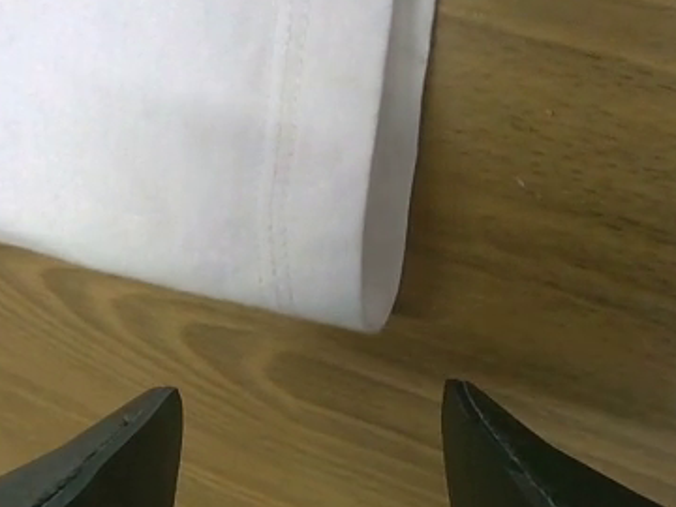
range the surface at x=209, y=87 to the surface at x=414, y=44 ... 0.04 m.
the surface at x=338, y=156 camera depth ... 0.14 m.
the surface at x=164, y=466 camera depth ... 0.13 m.
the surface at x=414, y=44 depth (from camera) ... 0.13 m.
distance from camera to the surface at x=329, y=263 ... 0.15 m.
